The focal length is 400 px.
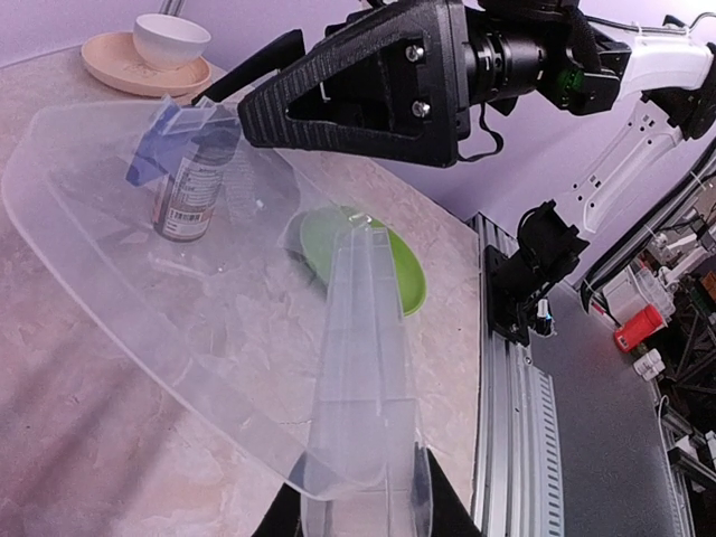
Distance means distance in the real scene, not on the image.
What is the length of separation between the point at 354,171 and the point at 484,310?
272 mm

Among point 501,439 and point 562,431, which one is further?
point 562,431

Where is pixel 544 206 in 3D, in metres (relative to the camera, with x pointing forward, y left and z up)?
(0.472, -0.240, 0.082)

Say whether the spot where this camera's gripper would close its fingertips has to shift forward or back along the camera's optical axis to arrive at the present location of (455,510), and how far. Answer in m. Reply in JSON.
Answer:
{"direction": "back", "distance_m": 0.031}

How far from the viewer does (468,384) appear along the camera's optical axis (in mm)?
386

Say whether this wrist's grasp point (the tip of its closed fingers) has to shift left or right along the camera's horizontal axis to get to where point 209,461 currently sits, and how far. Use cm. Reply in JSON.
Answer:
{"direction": "left", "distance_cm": 9.3}

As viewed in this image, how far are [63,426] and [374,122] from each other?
235mm

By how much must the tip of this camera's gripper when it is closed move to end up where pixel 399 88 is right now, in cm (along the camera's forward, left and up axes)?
(4.2, -1.4, 11.8)

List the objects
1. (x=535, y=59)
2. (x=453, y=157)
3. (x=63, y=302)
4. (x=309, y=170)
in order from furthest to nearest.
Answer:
(x=309, y=170), (x=63, y=302), (x=535, y=59), (x=453, y=157)

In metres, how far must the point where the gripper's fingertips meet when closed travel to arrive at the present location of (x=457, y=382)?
0.307

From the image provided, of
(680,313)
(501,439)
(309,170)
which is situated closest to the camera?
(501,439)

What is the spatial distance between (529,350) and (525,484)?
206mm

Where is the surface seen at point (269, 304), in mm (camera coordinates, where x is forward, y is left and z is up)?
(321, 75, -29)

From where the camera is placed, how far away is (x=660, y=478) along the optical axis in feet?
1.505

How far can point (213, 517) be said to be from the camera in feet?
0.619

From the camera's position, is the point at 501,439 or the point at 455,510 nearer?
the point at 455,510

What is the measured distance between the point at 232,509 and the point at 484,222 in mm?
652

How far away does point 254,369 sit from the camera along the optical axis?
0.899 feet

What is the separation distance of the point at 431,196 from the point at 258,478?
0.620 meters

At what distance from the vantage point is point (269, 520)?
0.203 ft

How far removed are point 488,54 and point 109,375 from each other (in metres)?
0.293

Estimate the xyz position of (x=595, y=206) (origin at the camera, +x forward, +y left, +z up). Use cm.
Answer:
(42.0, -28.9, 7.7)

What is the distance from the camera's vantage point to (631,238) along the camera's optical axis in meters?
0.660

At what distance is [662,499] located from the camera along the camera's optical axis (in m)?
0.424

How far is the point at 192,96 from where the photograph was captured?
1.584 ft

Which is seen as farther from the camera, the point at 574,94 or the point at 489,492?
the point at 489,492

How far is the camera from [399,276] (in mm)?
438
